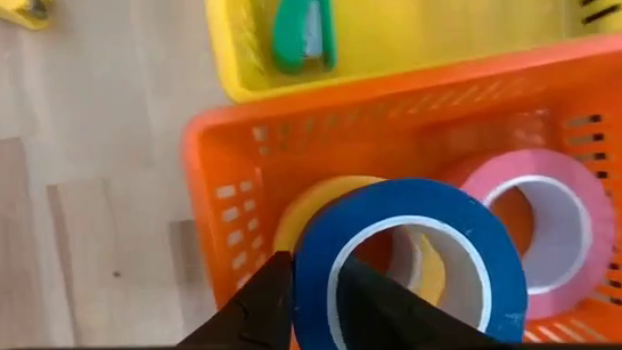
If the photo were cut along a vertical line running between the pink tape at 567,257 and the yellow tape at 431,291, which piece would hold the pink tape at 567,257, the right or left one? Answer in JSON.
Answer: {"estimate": "right"}
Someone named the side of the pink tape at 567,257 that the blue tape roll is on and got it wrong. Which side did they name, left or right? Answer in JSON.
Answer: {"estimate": "right"}
